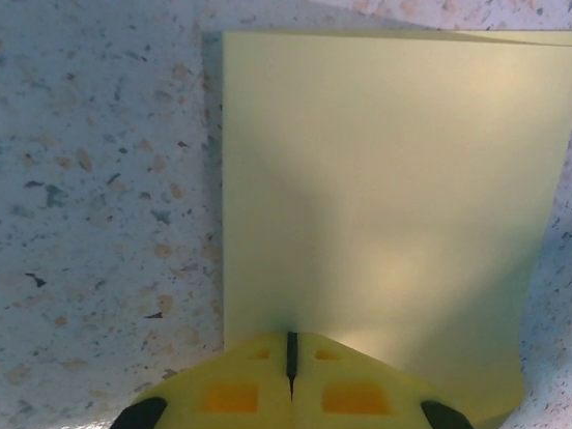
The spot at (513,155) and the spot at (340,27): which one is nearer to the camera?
the spot at (340,27)
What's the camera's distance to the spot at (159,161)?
68 millimeters
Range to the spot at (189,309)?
81 millimeters
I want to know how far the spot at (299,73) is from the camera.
70 millimeters
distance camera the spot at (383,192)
87 millimeters
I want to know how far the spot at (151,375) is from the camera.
83 millimeters
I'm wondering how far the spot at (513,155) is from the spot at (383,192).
38 millimeters
